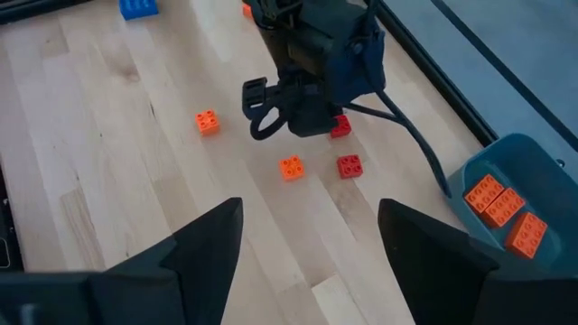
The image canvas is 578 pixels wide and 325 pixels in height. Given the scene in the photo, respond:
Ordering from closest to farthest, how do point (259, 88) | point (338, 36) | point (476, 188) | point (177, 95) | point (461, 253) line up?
1. point (461, 253)
2. point (338, 36)
3. point (259, 88)
4. point (476, 188)
5. point (177, 95)

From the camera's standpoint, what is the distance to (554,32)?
71.11 inches

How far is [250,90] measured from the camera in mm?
380

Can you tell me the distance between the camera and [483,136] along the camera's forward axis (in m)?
0.503

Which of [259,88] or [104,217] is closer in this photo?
[259,88]

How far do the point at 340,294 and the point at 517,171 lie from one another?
346 mm

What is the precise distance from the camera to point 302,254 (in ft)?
1.390

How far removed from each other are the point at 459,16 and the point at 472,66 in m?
0.410

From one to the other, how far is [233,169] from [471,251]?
0.416 metres

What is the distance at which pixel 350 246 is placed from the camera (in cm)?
43.3

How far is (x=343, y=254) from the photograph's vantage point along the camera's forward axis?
428mm

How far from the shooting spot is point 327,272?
1.368 feet

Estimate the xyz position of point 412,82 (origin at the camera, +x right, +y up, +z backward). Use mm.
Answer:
(235, 147, -546)

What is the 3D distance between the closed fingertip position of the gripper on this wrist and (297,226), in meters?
0.338

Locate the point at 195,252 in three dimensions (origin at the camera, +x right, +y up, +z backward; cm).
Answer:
(-2.0, -2.0, -6.4)

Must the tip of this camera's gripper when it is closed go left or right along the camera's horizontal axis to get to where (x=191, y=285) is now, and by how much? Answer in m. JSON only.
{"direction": "left", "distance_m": 0.030}

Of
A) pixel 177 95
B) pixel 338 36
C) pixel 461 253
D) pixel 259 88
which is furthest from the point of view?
pixel 177 95

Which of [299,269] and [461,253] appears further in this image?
[299,269]

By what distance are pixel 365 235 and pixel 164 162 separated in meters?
0.329

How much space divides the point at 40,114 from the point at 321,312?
0.538 m

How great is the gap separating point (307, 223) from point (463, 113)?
0.345 m

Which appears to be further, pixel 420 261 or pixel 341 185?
pixel 341 185

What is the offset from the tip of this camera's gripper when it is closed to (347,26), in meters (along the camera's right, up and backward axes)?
(0.038, 0.128, -0.127)

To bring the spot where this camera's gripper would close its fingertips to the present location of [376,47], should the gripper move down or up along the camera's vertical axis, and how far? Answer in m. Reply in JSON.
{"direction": "up", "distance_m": 0.119}

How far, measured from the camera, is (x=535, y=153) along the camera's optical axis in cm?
43.3

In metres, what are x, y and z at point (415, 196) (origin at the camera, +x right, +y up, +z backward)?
(0.206, -0.057, -0.467)

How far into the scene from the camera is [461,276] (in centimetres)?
6.6
